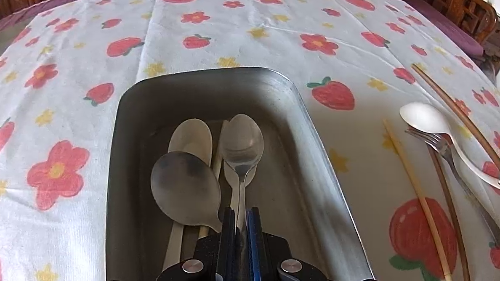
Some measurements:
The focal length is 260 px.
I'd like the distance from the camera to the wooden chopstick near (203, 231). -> about 16.0 centimetres
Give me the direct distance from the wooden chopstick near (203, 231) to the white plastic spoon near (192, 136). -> about 6.7 centimetres
